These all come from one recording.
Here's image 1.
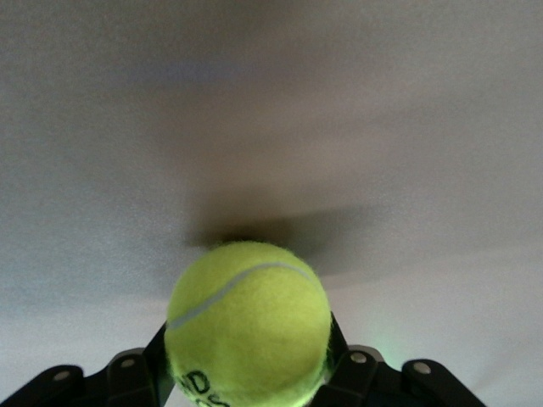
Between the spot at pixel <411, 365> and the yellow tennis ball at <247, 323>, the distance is 0.055 m.
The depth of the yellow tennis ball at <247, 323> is 0.101 m.
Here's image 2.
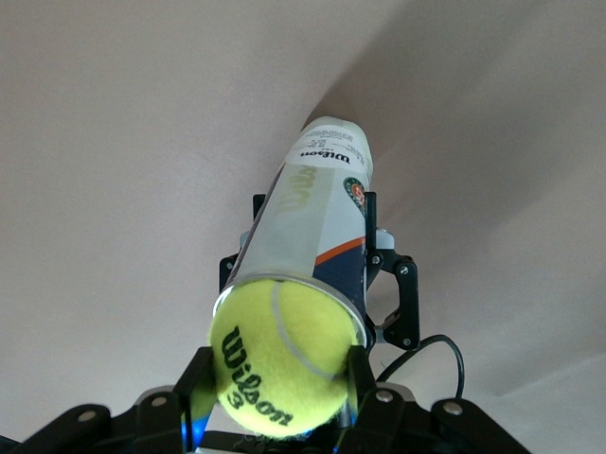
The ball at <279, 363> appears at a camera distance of 0.128 m.
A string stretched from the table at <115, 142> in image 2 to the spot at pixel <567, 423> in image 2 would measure 0.742 m.
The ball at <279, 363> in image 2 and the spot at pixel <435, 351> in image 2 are 0.433 m apart.
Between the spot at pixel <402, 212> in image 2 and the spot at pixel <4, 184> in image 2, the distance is 0.450 m.
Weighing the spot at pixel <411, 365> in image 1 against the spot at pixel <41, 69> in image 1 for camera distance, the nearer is the spot at pixel <41, 69> in image 1.
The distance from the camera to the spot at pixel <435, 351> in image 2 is 0.500 m.
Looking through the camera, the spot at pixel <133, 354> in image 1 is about 0.114 m away.
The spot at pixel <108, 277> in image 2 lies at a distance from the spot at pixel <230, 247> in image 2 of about 0.198 m.
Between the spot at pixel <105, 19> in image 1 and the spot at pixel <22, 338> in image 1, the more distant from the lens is the spot at pixel <22, 338> in image 1.
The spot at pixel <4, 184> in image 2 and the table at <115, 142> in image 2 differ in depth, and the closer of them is the table at <115, 142> in image 2.
